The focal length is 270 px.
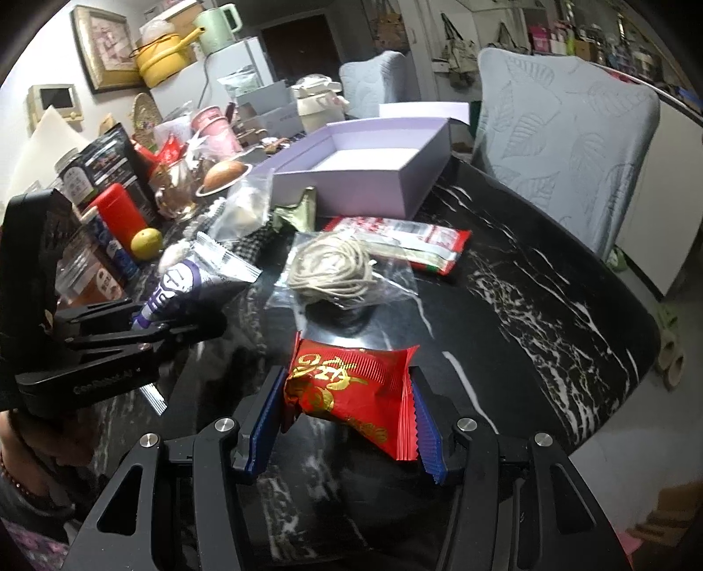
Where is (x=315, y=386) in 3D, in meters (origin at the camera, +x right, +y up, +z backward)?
(-0.012, -0.033, -0.099)

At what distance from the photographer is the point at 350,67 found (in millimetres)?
687

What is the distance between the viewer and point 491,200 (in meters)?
0.25

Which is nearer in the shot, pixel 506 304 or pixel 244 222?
pixel 506 304

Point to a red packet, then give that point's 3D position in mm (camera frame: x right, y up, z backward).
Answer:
[347,387], at (0, -33, -98)

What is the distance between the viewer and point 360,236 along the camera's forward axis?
0.24 meters

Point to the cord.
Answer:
[330, 270]

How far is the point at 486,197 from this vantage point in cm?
25.4

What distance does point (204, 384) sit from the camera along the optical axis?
0.18m

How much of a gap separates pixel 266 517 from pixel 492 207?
1.042 ft

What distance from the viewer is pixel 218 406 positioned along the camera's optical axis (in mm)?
165

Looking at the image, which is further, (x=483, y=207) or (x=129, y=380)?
(x=483, y=207)

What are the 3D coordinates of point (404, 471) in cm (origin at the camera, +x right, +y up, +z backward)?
(2.9, -8.7, -11.5)

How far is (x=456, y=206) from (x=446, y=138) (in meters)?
0.14

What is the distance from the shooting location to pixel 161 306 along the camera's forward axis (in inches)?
5.34

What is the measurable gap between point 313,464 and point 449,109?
2.157 feet

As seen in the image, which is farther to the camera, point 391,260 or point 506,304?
point 391,260

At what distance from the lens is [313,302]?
20.8 cm

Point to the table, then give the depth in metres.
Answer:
(527,286), 0.168 metres

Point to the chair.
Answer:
(567, 145)

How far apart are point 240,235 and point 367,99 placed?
0.71m
